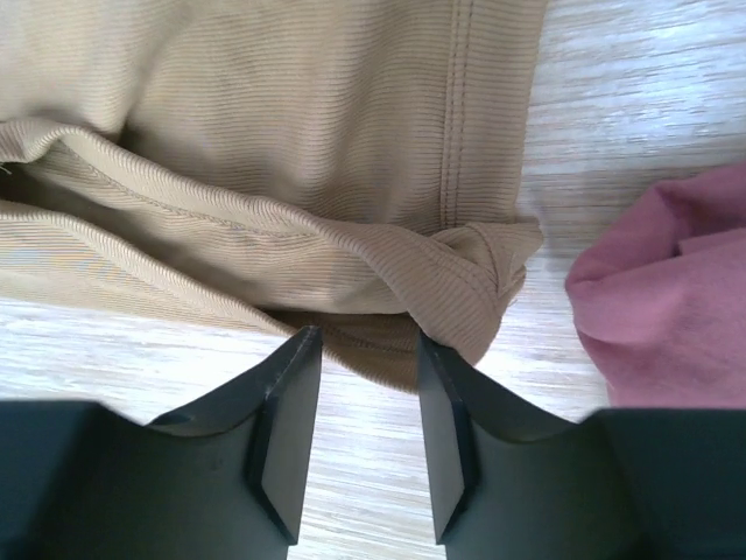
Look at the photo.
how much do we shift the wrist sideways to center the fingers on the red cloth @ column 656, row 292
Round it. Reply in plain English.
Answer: Close to 3 inches right.
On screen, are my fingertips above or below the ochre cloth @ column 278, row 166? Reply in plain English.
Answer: The fingertips appear below the ochre cloth @ column 278, row 166 in the image.
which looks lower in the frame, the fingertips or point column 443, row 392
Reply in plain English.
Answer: In the frame, point column 443, row 392 appears lower than the fingertips.
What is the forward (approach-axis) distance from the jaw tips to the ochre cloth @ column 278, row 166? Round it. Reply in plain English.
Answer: I'd say 2 inches.
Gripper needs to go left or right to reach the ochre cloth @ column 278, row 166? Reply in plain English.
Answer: Hmm, left.
